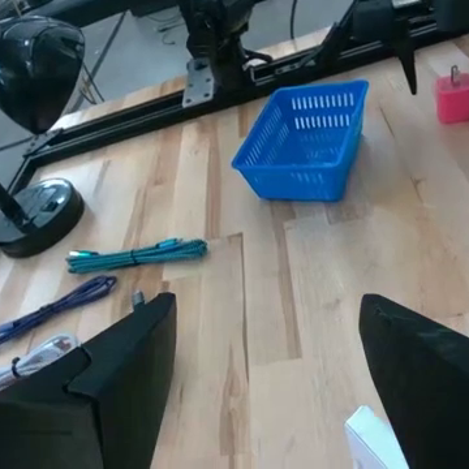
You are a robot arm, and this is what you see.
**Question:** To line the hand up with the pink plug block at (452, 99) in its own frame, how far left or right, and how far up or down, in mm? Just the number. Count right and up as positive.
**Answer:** (+217, +42)

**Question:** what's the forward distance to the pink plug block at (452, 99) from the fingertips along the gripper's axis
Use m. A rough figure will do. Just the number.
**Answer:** 0.36

